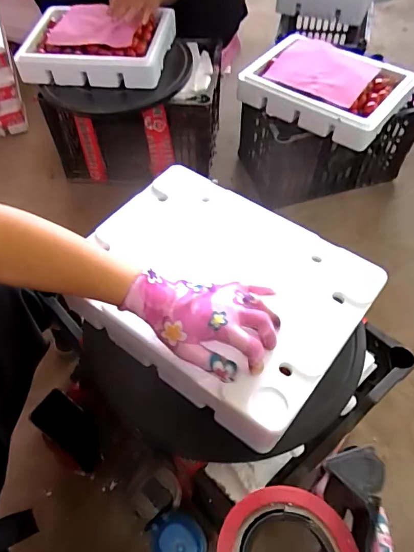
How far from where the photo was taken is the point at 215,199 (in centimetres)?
59.4

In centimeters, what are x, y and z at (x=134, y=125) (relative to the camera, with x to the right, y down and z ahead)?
(-20.9, -42.3, 118.5)

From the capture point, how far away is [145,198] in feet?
1.964

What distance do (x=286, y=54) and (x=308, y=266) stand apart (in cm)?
78.4

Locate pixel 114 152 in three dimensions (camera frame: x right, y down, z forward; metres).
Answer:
(-0.283, -0.368, 1.244)

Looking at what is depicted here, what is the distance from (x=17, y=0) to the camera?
159.0cm

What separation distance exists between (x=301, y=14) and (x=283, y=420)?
1.441 meters

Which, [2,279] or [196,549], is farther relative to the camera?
[196,549]

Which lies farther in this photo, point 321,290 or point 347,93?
point 347,93

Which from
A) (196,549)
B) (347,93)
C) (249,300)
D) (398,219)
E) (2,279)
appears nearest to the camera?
(2,279)

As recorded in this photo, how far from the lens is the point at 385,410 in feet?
2.635

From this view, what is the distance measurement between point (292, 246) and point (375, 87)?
68.0cm

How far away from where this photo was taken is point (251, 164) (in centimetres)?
135.6

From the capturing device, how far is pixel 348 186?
120.9 cm

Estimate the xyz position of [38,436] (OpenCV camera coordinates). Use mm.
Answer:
(-328, 311, 737)

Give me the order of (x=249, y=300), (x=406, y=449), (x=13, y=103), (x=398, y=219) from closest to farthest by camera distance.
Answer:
1. (x=249, y=300)
2. (x=406, y=449)
3. (x=398, y=219)
4. (x=13, y=103)

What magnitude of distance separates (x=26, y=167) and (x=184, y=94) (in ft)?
2.406

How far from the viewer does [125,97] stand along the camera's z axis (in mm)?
1045

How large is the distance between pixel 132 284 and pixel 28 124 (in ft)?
4.236

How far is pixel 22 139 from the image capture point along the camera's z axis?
142.0 centimetres

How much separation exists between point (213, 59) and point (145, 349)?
99.3 centimetres

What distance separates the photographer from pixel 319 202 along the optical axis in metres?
1.206

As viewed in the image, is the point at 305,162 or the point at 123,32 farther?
the point at 305,162
